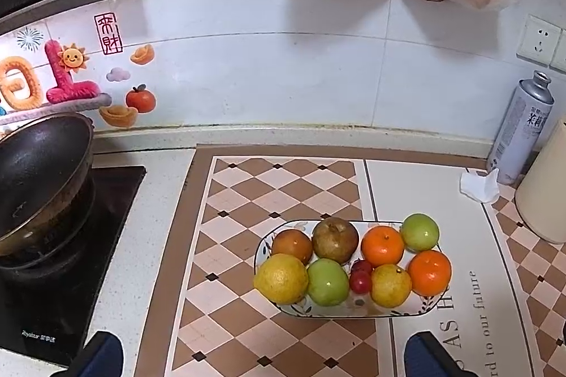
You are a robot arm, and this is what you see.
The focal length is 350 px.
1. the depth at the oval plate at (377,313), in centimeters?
42.7 centimeters
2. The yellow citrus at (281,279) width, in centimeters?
6.4 centimeters
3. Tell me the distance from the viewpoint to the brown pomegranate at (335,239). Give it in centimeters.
44.9 centimeters
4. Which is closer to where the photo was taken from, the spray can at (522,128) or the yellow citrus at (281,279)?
The yellow citrus
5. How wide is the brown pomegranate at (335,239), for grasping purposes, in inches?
2.6 inches
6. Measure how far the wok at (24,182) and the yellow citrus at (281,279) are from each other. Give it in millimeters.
521 millimeters
